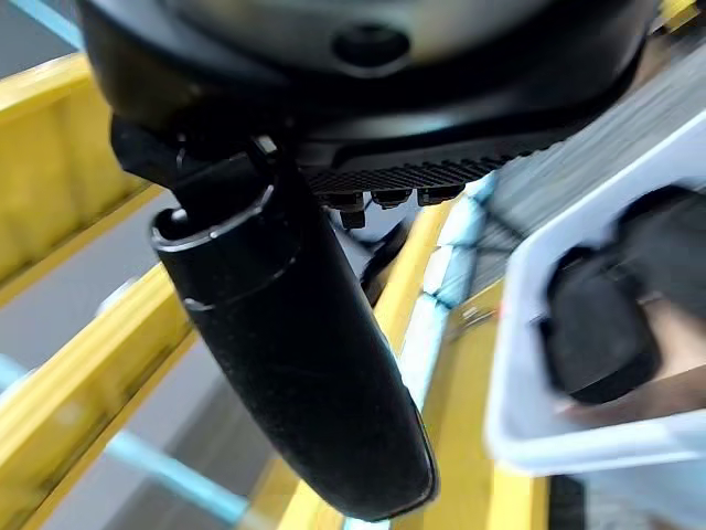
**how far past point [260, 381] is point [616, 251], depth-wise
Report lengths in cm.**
43.7

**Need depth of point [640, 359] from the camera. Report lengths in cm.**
37.5

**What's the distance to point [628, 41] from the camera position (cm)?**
4.6

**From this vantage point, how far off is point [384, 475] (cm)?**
8.5

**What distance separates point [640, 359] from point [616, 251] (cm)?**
19.6

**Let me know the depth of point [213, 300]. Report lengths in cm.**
5.8

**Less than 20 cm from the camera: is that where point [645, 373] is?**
nope

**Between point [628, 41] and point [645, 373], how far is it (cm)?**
44.7

